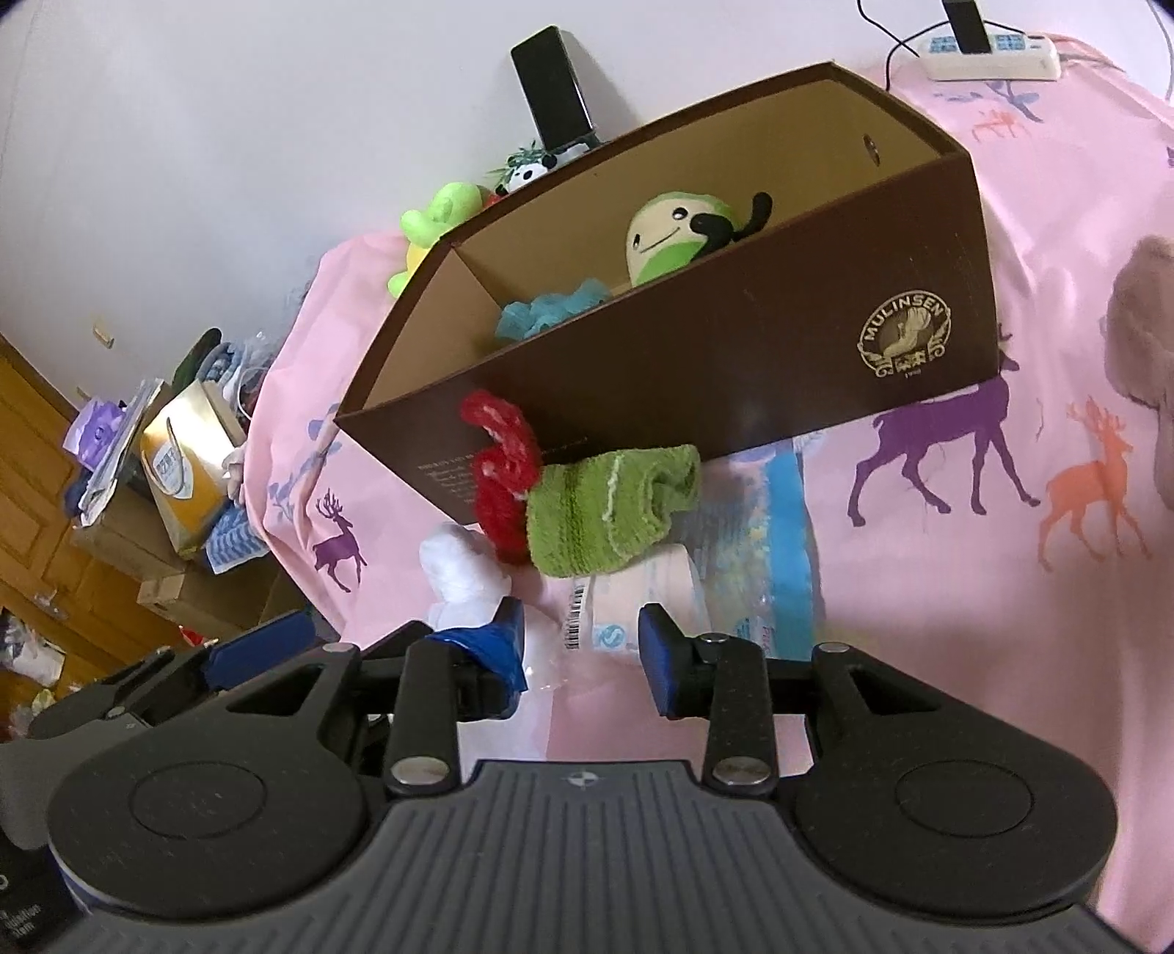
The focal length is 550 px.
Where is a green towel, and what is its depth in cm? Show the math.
Pixel: (596, 511)
Opposite edges: (527, 523), (697, 499)
Size in pixels = √((697 − 527)² + (523 − 499)²) = 172 px
Real size ≈ 6.9 cm
Depth = focal length × real size ÷ size in pixels = 550 × 6.9 ÷ 172 = 22.1 cm
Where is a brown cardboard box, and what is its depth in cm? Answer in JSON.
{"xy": [764, 343], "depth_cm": 18.6}
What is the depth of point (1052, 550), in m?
0.138
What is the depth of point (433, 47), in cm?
51.3
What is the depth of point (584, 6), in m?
0.454
